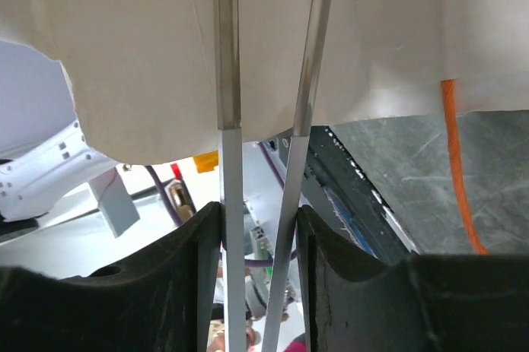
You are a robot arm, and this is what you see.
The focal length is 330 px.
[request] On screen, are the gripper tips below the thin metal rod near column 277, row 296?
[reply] no
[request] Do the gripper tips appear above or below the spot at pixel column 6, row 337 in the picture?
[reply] above
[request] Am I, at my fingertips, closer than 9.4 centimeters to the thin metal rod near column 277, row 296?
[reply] yes
